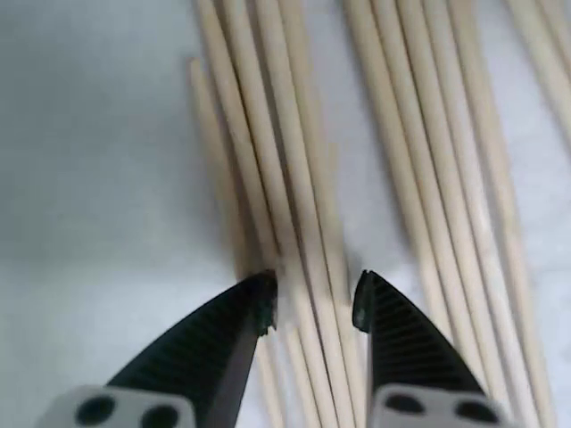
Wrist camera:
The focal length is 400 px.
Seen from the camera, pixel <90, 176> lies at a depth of 5.6 inches.
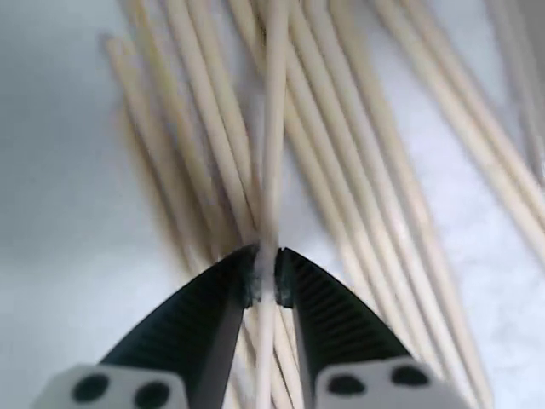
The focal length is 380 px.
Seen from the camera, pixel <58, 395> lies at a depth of 2.9 inches.
